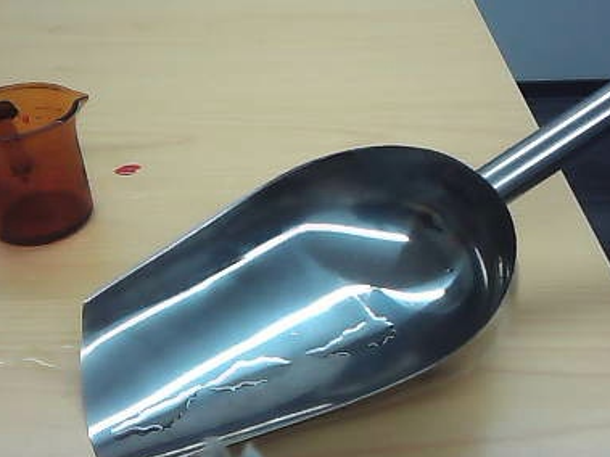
Operator: Check which of the surface at [408, 382] and the surface at [543, 243] is farther from the camera.
Robot: the surface at [543, 243]
Operator: In this picture, how far from the camera is the surface at [60, 279]? Give it in centimetres.
Robot: 33.8 cm
Operator: More than 20 cm between the camera and the surface at [60, 329]? Yes or no?
Robot: yes
Operator: how far apart the surface at [66, 238] and the surface at [293, 348]
Give it in centimetres.
Robot: 14.1 cm
Operator: Less than 60 cm from the camera: is that where the surface at [66, 238] is? Yes or no?
Robot: yes
Operator: What is the distance between the camera and the surface at [293, 348]? Give it in centimetres.
Robot: 28.9 cm
Operator: In this picture, how far from the camera is the surface at [575, 295]? Give it in centimetres.
Robot: 31.8 cm
Operator: What is the distance between the surface at [575, 295] and the surface at [408, 382], measured point to point? Give it in centimetres.
Robot: 10.6 cm
